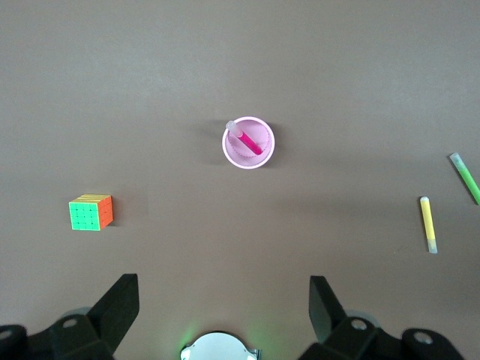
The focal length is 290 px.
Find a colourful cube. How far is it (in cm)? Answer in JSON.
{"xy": [91, 210], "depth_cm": 57.8}
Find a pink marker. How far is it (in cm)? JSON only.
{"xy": [232, 127], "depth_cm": 48.5}
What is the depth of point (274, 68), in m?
0.56
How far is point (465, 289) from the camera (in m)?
0.66
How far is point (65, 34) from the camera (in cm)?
55.7
